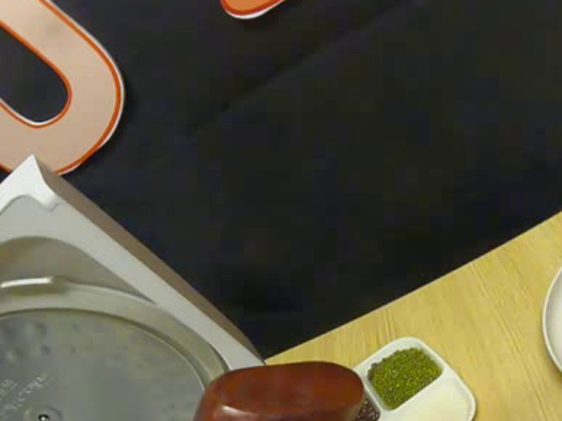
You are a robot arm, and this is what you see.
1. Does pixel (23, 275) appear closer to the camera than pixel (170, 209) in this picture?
yes
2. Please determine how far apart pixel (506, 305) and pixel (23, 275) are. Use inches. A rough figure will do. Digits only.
18
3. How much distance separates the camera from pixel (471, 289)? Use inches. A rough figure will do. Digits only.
21
